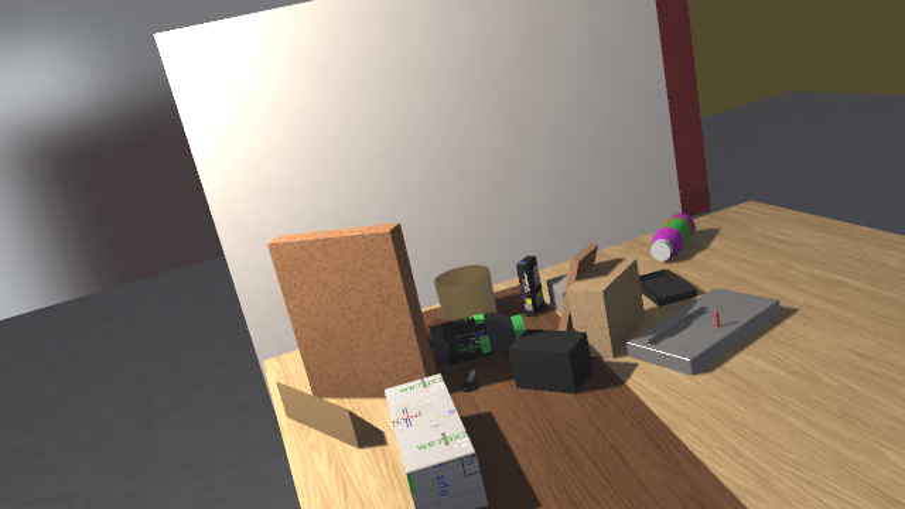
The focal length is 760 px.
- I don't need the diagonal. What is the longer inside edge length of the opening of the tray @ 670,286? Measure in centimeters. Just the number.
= 9.1
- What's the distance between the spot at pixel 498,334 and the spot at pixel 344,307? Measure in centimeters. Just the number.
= 19.2
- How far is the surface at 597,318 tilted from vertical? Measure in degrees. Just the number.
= 0
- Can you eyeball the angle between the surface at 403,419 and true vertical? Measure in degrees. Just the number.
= 90
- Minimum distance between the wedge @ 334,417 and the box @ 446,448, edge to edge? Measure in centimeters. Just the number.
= 1.8
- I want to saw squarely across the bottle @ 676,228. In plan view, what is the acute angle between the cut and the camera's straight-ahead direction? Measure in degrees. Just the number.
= 58
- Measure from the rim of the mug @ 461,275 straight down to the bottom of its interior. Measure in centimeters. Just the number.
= 6.7
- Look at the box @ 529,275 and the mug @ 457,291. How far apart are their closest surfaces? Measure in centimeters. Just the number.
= 4.0
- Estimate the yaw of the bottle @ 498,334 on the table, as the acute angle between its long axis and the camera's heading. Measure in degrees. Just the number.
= 89
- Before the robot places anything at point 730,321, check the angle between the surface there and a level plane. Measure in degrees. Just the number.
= 1
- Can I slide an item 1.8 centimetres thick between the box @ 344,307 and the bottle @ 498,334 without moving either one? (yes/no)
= Yes.
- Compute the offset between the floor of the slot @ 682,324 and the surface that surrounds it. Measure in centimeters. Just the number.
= 0.8
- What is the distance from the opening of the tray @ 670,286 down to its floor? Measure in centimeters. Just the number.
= 0.8
